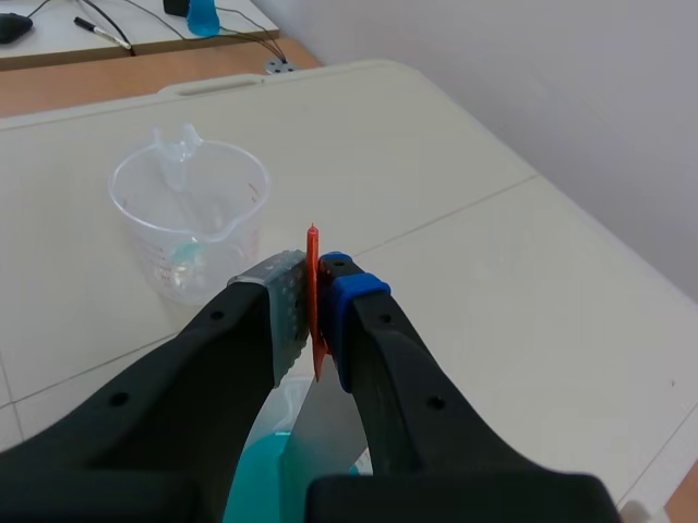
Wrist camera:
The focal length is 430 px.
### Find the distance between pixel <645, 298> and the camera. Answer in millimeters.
410 millimeters.

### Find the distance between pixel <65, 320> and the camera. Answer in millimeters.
285 millimeters.

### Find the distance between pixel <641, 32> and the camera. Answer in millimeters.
481 millimeters.

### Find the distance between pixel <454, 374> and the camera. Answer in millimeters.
321 millimeters.

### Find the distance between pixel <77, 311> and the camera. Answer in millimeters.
291 millimeters.

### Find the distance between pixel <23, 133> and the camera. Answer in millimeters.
371 millimeters.

